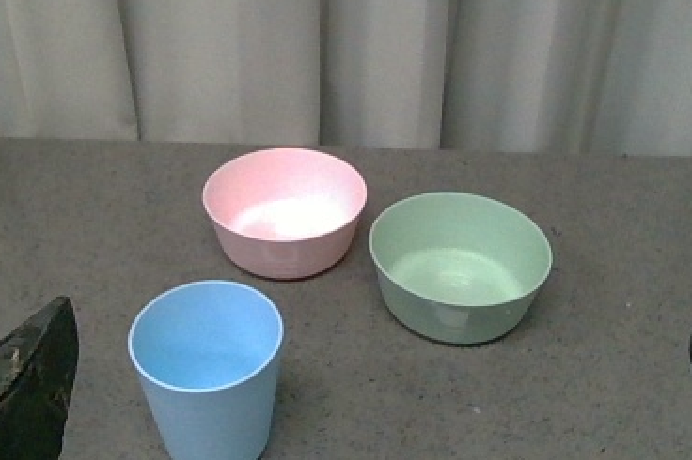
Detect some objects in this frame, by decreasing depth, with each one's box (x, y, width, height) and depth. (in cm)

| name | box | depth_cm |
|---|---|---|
| pink bowl | [203, 148, 164, 132] | 60.4 |
| green bowl | [369, 192, 184, 153] | 54.3 |

